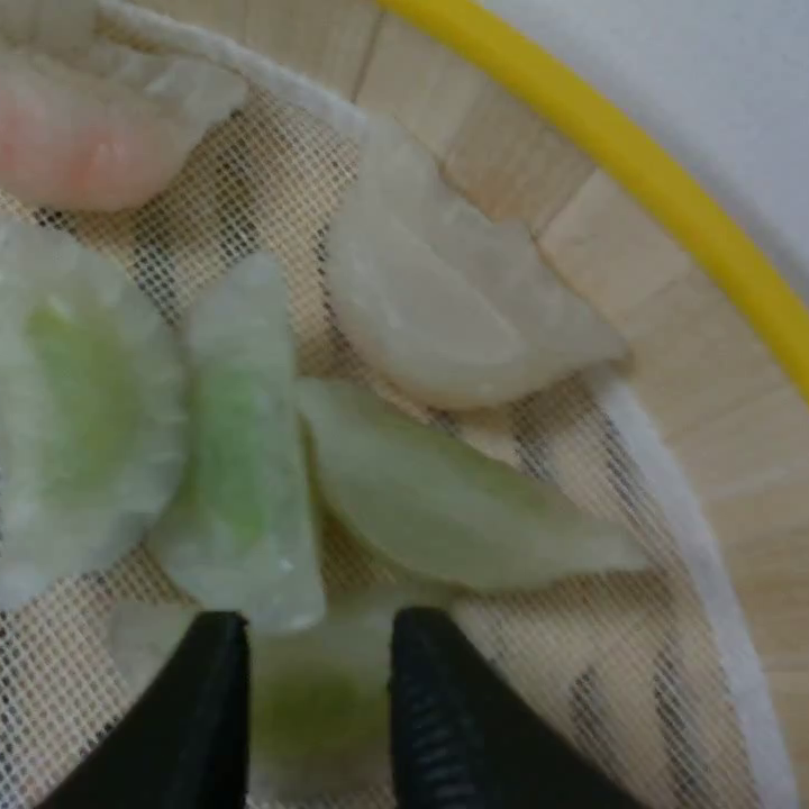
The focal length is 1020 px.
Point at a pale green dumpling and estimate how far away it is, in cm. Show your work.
Location: (75, 338)
Endpoints: (56, 232), (100, 569)
Size in the image = √((100 − 56)² + (569 − 232)²) = 340 px
True size ≈ 4.8 cm
Depth = focal length × true size / size in the image = 1020 × 4.8 / 340 = 14.4 cm
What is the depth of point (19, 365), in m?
0.14
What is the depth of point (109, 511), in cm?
13.7
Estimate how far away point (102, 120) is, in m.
0.15
